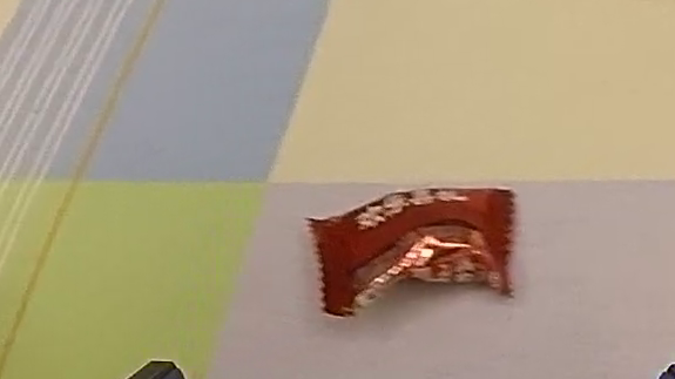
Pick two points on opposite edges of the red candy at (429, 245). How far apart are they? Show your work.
True size ≈ 5.1 cm
Edge pixels: (318, 261), (512, 234)
Size in pixels = √((512 - 318)² + (261 - 234)²) = 196 px
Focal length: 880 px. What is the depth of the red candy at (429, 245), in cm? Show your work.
Depth = focal length · true size / size in pixels = 880 · 5.1 / 196 = 22.9 cm
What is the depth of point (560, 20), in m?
0.272
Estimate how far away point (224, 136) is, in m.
0.275
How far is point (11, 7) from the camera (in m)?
0.347
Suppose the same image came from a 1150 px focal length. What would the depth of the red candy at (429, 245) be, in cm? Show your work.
Depth = focal length · true size / size in pixels = 1150 · 5.1 / 196 = 29.9 cm
